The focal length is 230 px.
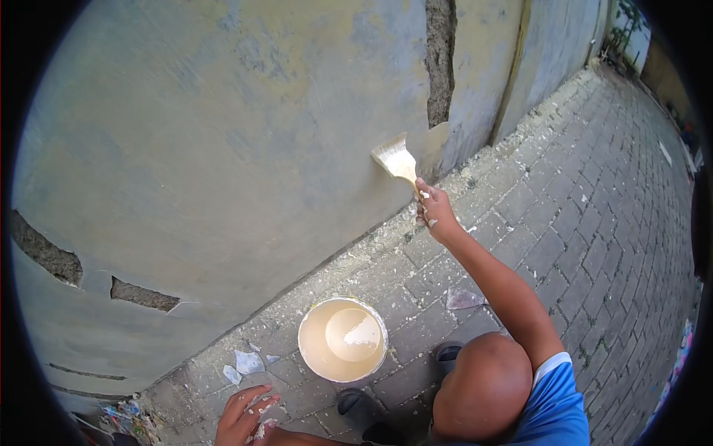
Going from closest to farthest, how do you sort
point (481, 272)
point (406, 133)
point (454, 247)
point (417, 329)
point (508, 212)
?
point (481, 272) < point (454, 247) < point (406, 133) < point (417, 329) < point (508, 212)

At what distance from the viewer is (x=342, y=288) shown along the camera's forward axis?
67.4 centimetres

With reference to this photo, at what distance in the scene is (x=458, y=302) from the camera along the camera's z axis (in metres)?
0.594

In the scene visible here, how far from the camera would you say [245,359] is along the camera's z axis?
59.4 centimetres

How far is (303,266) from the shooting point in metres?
0.620

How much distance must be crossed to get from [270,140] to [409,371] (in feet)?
2.119

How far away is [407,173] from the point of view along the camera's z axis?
0.454 meters

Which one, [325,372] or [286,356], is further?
[286,356]

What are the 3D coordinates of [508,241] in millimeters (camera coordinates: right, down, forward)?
(481, 58, 636)

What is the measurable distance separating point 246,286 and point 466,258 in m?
0.493

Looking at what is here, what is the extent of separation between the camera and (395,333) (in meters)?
0.599

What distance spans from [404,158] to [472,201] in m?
0.389

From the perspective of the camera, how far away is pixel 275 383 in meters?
0.563

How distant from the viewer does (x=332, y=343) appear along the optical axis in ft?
1.956

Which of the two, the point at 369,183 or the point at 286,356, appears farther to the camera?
the point at 286,356

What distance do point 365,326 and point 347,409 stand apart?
268 mm

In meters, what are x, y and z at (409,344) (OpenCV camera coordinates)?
(0.138, 0.344, 0.575)

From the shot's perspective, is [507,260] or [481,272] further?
[507,260]

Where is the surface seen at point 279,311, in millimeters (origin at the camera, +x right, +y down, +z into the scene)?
(-258, 277, 655)

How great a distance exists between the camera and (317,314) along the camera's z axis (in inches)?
29.91

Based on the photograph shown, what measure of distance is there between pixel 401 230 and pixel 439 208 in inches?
11.67

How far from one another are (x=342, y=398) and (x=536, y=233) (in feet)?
2.656

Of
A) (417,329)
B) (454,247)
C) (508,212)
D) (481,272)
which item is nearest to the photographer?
(481,272)
